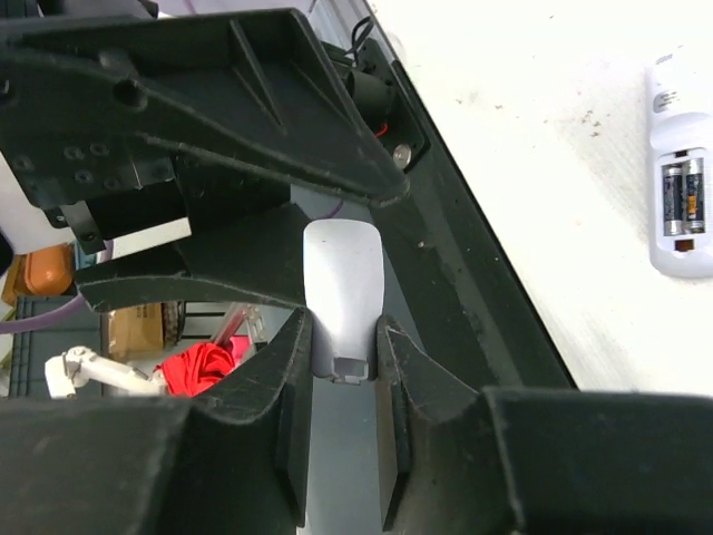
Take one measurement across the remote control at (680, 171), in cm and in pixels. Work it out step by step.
Real size: about 14.1 cm
Edges: (680, 48), (680, 276)
Size in the image = 276 - 48 = 228 px
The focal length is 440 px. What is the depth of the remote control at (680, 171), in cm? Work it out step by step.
Depth = focal length * real size / size in the image = 440 * 14.1 / 228 = 27.2 cm
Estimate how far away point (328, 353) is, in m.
0.13
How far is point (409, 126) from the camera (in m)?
0.49
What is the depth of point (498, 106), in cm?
40.1
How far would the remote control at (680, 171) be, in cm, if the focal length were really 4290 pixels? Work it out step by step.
Depth = focal length * real size / size in the image = 4290 * 14.1 / 228 = 265.3 cm
